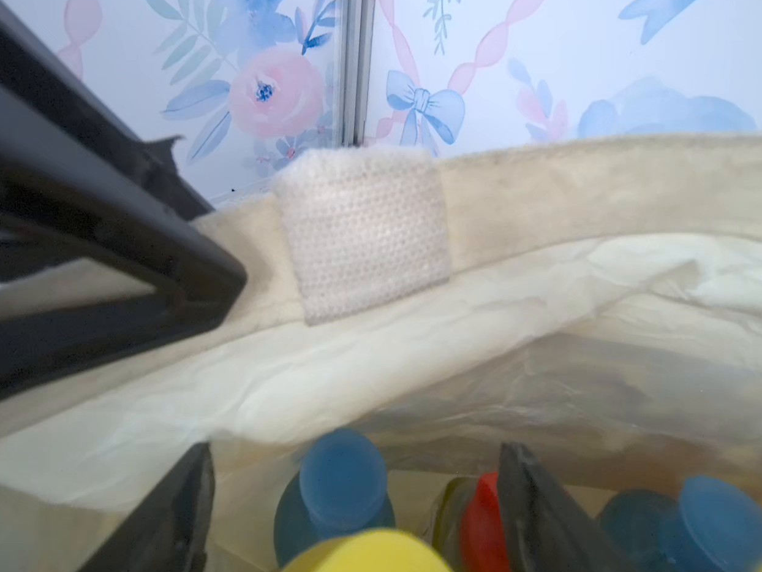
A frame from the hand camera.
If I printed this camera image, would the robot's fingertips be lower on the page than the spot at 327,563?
no
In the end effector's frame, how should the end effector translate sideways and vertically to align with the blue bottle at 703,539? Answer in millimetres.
119 millimetres right, 67 millimetres down
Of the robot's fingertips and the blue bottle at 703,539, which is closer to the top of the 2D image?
the robot's fingertips
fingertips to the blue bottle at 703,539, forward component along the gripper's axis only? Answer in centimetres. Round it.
2 centimetres
